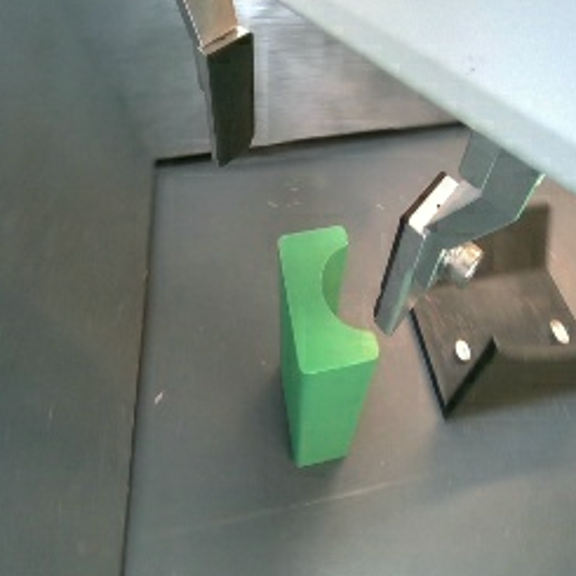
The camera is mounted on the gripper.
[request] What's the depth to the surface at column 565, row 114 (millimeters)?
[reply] roughly 58 mm
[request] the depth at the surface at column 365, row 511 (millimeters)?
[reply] roughly 225 mm
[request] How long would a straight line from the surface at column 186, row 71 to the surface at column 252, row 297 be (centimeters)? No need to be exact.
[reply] roughly 18 cm
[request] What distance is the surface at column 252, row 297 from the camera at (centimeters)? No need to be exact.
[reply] roughly 29 cm
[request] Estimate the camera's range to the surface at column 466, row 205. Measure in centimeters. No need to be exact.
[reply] roughly 10 cm
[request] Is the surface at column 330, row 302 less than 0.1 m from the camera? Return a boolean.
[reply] false
